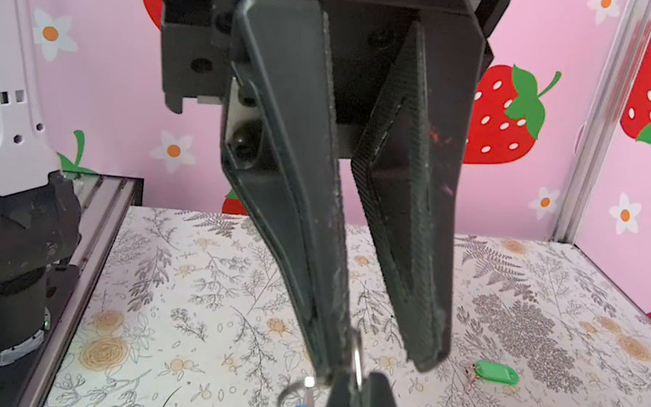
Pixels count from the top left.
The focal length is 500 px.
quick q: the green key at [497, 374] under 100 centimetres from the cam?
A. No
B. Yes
B. Yes
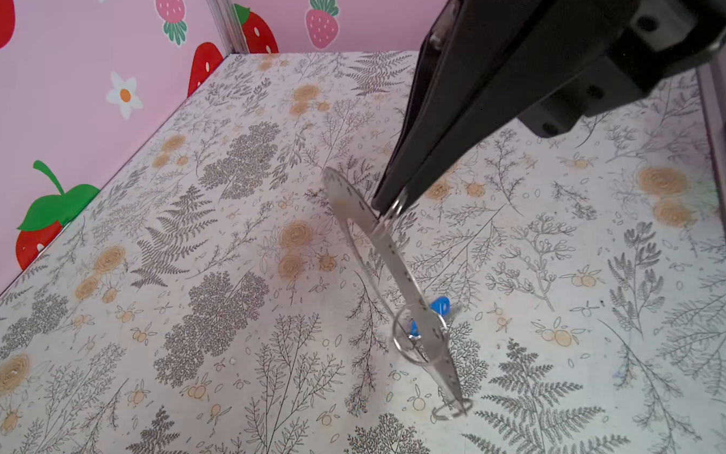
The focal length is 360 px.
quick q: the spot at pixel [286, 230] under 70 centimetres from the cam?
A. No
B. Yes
B. Yes
